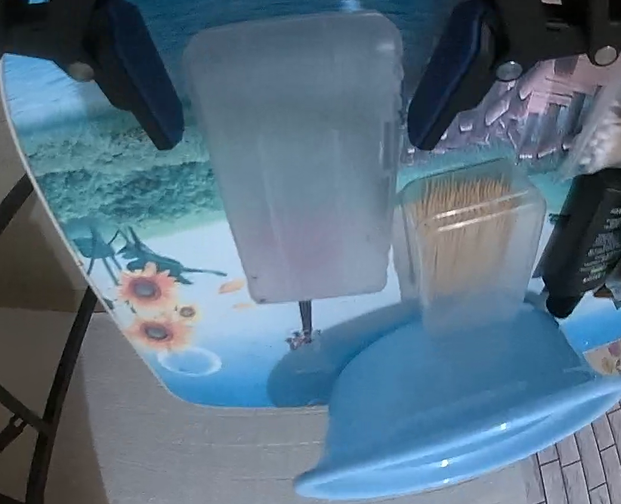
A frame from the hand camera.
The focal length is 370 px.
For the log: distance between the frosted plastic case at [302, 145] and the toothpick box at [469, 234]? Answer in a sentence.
The distance from the frosted plastic case at [302, 145] to the toothpick box at [469, 234] is 7.8 cm.

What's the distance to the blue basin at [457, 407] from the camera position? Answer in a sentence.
Looking through the camera, the blue basin at [457, 407] is about 15.5 cm away.

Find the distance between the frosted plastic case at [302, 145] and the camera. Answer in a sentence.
The range from the camera to the frosted plastic case at [302, 145] is 11.2 cm.

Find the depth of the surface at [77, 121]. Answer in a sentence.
Relative to the camera, the surface at [77, 121] sits at a depth of 11.6 cm.

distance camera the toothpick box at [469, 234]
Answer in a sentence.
The depth of the toothpick box at [469, 234] is 14.0 cm.

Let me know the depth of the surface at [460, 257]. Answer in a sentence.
Along the camera's viewing axis, the surface at [460, 257] is 14.9 cm out.

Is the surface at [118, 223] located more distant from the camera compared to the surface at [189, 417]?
No.

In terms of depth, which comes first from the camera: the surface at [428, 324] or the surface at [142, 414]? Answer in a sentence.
Looking at the surface at [428, 324] and the surface at [142, 414], the camera sits closer to the surface at [428, 324].

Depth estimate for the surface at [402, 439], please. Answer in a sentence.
The z-distance from the camera to the surface at [402, 439] is 15.3 cm.

